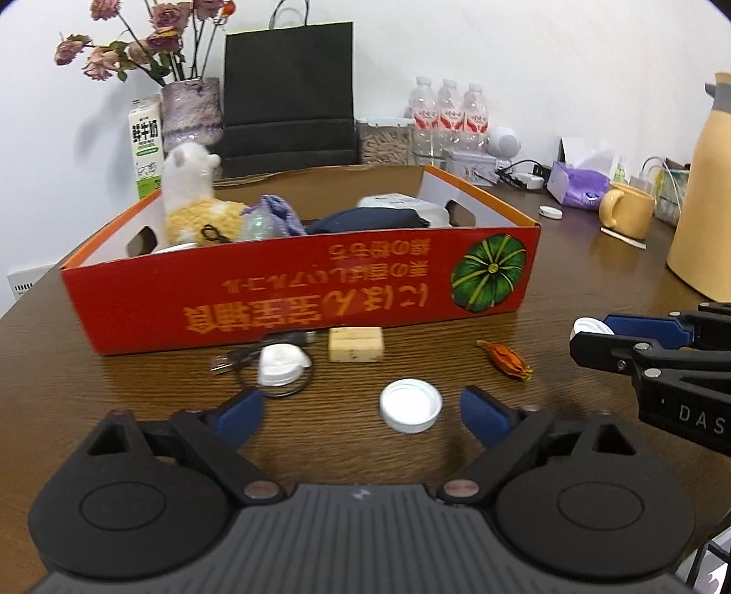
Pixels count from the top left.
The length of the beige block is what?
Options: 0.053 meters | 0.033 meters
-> 0.033 meters
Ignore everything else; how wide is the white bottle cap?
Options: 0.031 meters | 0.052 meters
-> 0.031 meters
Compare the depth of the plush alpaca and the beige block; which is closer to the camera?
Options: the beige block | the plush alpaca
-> the beige block
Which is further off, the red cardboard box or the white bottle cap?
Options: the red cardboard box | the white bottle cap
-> the red cardboard box
